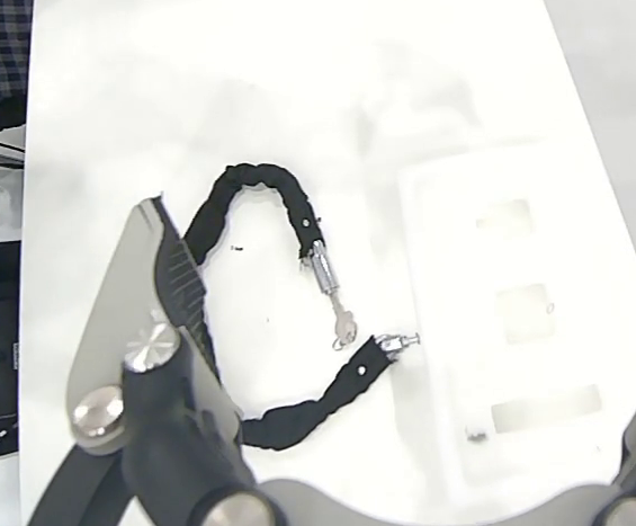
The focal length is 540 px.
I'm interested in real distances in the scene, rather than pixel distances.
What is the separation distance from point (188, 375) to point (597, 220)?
47.9cm

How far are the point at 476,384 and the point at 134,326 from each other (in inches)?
16.32

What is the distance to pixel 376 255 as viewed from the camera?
0.54 m

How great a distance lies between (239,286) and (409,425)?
0.680 ft

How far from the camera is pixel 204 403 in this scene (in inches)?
3.48

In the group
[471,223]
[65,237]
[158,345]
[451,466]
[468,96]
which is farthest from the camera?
[65,237]

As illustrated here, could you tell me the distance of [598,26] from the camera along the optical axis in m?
1.15

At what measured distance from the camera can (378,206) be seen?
0.55 m

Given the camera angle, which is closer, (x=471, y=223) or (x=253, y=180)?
(x=471, y=223)

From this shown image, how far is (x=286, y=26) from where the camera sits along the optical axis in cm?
61.4

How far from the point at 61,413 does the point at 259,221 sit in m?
0.24

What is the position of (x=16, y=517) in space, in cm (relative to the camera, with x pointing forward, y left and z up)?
(81.6, 37.1, -31.4)

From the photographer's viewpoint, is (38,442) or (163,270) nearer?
(163,270)

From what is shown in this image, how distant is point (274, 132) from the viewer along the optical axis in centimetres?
58.9

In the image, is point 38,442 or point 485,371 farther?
point 38,442

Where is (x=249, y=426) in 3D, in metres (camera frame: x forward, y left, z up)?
(0.523, 0.057, -0.140)

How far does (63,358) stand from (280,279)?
0.679 ft

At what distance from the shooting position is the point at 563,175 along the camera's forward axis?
1.609 feet

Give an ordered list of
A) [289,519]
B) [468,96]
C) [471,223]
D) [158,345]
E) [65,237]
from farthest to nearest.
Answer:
[65,237], [468,96], [471,223], [158,345], [289,519]

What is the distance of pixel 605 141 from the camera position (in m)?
1.10

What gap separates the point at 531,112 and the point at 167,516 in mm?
554

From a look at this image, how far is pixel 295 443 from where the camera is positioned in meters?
0.51

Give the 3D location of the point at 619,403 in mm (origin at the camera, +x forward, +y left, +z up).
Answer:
(441, -256, -128)
